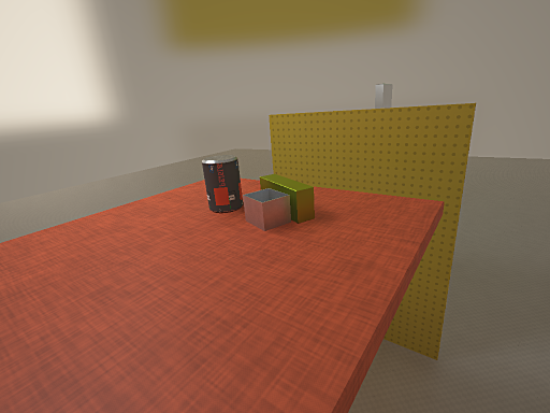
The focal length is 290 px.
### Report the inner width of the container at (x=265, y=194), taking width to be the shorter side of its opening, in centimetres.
around 5.5 cm

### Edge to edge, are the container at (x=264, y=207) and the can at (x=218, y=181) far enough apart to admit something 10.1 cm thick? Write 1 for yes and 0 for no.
0

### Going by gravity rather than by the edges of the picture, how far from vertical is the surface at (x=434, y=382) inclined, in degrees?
around 90°

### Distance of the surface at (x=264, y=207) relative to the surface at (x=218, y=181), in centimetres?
around 13.9 cm

